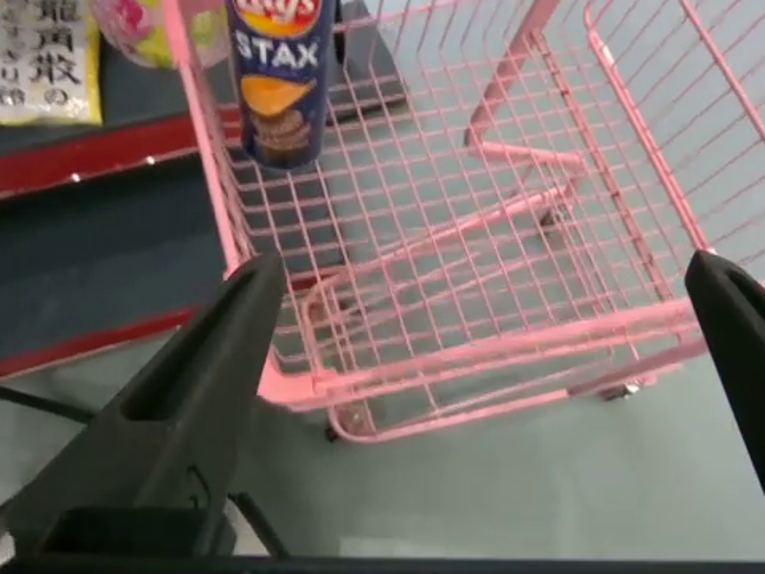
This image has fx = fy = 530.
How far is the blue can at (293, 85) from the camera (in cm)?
35.1
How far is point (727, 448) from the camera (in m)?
1.02
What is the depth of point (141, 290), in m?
0.90
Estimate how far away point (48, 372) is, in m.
0.93
